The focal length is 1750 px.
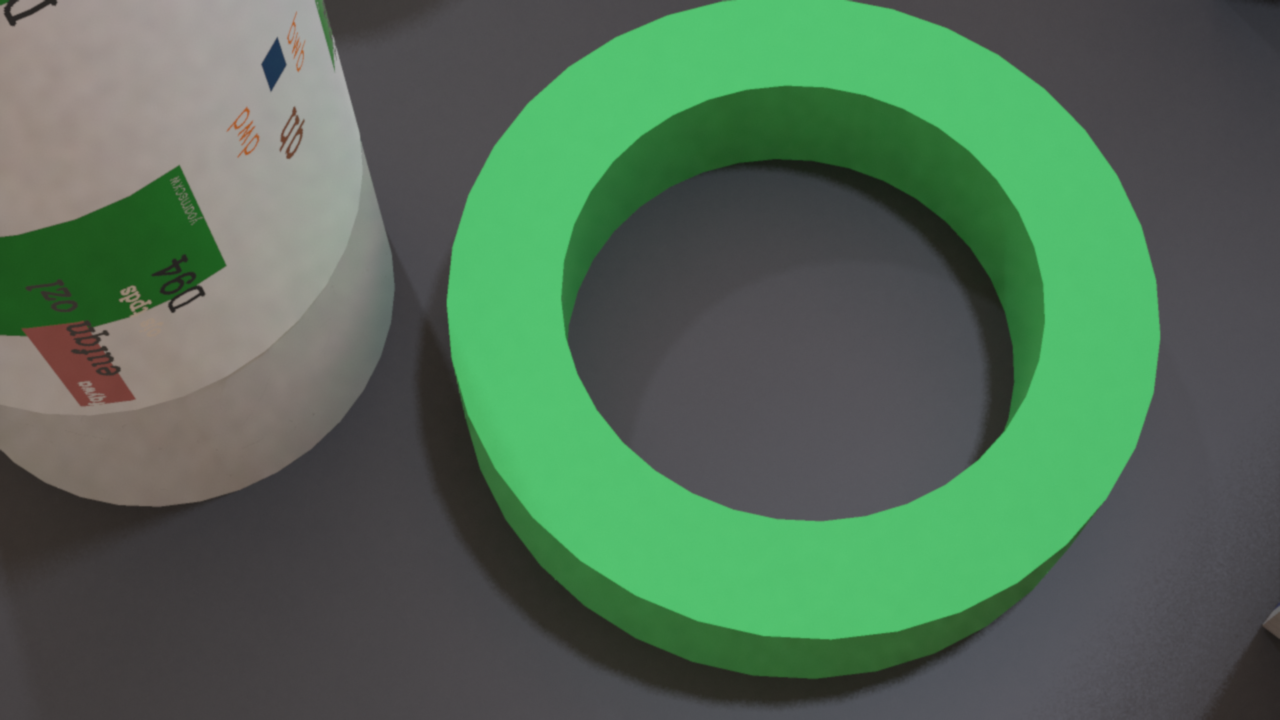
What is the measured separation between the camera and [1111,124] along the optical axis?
1.037ft

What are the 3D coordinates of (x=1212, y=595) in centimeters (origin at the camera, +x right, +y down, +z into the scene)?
(9.2, 3.8, 28.1)

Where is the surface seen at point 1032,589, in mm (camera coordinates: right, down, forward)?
(63, 37, 280)

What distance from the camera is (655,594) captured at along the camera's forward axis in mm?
256

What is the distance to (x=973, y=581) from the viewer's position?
25.7 cm

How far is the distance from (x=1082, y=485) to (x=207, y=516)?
139mm

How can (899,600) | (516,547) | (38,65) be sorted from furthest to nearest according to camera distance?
(516,547), (899,600), (38,65)

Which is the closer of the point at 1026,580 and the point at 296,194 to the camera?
the point at 296,194

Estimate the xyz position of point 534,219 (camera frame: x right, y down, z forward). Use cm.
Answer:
(-1.7, -2.2, 28.0)

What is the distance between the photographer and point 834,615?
0.835 feet

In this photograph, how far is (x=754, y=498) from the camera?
0.942 ft

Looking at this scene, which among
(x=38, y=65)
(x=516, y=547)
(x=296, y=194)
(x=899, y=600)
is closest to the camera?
(x=38, y=65)

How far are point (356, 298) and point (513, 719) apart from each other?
70 millimetres

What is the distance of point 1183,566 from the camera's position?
0.928 ft

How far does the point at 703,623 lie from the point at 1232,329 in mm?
111

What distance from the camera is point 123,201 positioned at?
0.668ft

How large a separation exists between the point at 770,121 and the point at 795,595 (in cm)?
8.8

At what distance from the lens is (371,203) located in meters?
0.28

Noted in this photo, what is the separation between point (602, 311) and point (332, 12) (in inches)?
3.13

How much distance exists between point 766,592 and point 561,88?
0.09 meters

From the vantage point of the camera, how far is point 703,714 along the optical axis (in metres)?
0.27

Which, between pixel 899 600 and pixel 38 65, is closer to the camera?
pixel 38 65
